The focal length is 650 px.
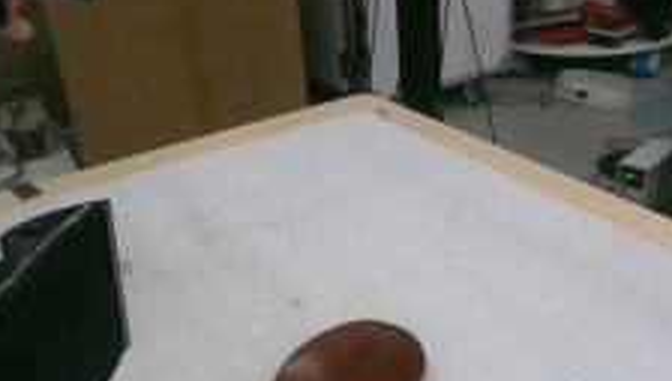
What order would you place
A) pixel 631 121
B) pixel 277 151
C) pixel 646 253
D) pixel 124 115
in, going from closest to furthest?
1. pixel 646 253
2. pixel 277 151
3. pixel 124 115
4. pixel 631 121

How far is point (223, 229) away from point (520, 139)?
78.93 inches

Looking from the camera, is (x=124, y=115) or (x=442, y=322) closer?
(x=442, y=322)

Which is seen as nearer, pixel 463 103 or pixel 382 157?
pixel 382 157

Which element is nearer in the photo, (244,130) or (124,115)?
(244,130)

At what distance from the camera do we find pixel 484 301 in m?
0.433

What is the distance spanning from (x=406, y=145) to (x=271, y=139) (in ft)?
0.506

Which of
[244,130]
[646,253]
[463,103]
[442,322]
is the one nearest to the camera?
[442,322]

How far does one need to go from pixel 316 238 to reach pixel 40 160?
1.930 metres

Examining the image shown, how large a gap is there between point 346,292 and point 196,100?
1.716m

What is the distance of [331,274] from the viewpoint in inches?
18.89

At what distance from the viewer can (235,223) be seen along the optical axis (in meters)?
0.563

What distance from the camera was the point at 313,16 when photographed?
2469 mm

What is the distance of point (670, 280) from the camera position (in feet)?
1.422

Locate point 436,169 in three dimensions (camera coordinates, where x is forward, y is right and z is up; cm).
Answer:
(62.3, 9.6, 2.0)

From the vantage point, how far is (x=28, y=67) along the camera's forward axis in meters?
2.413

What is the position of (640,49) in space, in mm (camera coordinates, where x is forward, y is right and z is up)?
(2850, 1355, 628)

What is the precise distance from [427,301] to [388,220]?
0.384ft

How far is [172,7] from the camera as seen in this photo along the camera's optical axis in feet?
6.360

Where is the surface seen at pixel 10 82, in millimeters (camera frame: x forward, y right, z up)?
(2394, -1174, 390)

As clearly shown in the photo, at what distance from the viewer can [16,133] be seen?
85.95 inches

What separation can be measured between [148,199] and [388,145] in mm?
247

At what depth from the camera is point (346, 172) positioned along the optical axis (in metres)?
0.636
